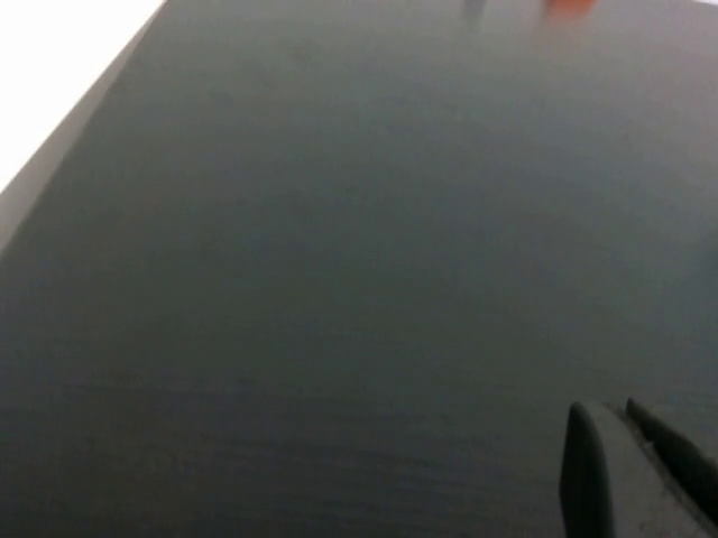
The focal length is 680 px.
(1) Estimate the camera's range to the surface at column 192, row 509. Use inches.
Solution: Maybe 6.5 inches.
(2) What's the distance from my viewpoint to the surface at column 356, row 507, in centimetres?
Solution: Maybe 17.0 centimetres.
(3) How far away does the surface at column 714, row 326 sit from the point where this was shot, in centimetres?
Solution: It's roughly 22.7 centimetres from the lens.
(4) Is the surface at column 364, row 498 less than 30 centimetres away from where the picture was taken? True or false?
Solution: True.
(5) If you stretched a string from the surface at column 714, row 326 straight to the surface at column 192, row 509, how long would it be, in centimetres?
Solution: Estimated: 17.5 centimetres.
